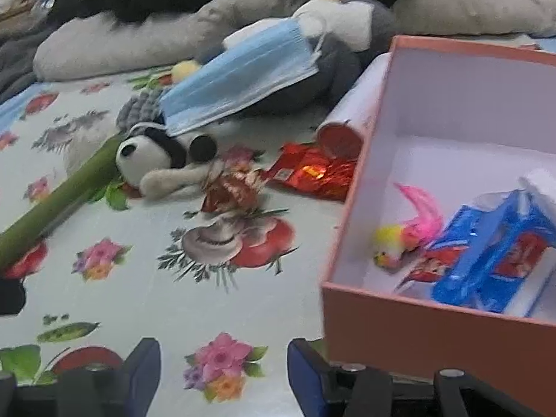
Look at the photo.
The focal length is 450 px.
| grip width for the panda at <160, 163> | 6.7 cm. |
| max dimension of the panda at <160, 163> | 9.9 cm. |
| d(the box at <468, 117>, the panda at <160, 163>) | 33.6 cm. |
